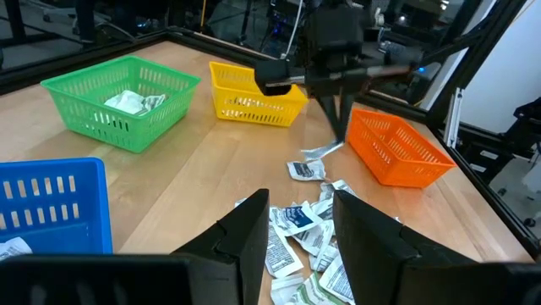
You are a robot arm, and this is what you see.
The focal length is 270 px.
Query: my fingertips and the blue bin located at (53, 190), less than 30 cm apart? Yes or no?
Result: yes
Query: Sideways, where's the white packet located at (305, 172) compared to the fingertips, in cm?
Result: Measured sideways from the fingers, the position of the white packet located at (305, 172) is 3.3 cm right.
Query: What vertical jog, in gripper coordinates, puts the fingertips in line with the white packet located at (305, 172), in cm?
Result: For the arm to point straight at the white packet located at (305, 172), its up/down shift in the end effector's frame is 9.4 cm down.
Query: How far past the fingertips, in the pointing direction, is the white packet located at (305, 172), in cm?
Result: The along-axis distance from the fingertips to the white packet located at (305, 172) works out to 24.8 cm.
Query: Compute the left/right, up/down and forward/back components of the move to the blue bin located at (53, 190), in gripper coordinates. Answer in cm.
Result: Measured from the fingertips in gripper coordinates, the blue bin located at (53, 190) lies 17.4 cm left, 3.8 cm down and 8.4 cm forward.
